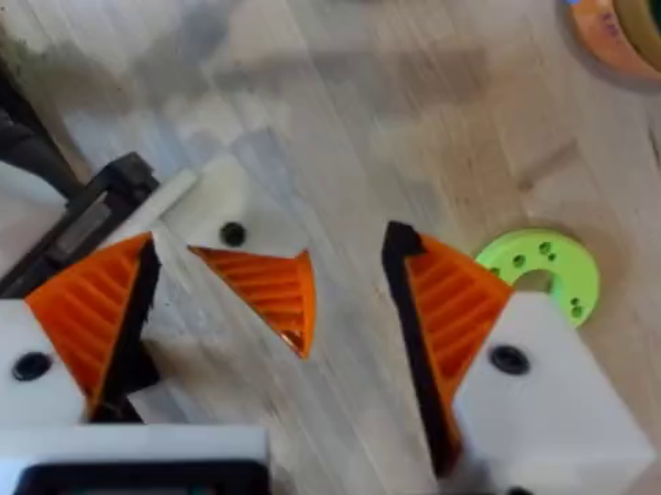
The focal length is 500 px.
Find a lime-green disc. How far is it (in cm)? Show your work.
Position in the image: (541, 264)
Edges: (500, 235), (597, 298)
Size in the image = √((597 − 500)² + (298 − 235)²) = 116 px
Real size ≈ 8.2 cm
Distance = focal length × real size ÷ size in the image = 500 × 8.2 ÷ 116 = 35.3 cm
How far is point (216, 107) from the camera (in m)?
0.36
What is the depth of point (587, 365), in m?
0.12
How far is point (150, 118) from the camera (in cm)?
37.1
